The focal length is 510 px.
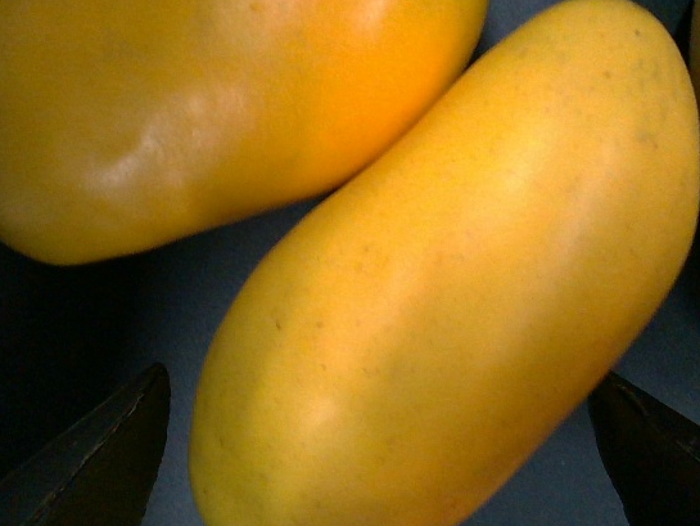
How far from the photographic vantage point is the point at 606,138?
7.2 centimetres

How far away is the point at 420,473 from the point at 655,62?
7.0 centimetres

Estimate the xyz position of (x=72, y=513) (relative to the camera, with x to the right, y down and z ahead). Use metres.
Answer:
(-0.037, 0.034, 0.067)

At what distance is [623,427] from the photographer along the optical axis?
0.089 metres

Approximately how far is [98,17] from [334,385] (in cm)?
7.1

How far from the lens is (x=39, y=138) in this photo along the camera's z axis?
0.288ft

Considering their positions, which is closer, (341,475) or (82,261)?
(341,475)

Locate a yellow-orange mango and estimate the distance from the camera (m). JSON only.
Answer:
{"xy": [454, 304], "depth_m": 0.071}

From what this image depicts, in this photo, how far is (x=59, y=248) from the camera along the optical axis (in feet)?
0.322

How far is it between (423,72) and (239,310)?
2.00 inches

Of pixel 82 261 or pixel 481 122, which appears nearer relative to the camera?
pixel 481 122

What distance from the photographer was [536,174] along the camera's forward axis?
0.072 m

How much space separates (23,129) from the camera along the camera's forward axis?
8.9 centimetres

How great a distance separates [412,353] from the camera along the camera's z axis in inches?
2.82

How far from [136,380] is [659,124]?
0.305 feet

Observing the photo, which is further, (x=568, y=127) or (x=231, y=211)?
(x=231, y=211)

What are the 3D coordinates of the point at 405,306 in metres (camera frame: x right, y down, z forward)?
(0.008, 0.006, 0.072)

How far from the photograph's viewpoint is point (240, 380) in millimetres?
80
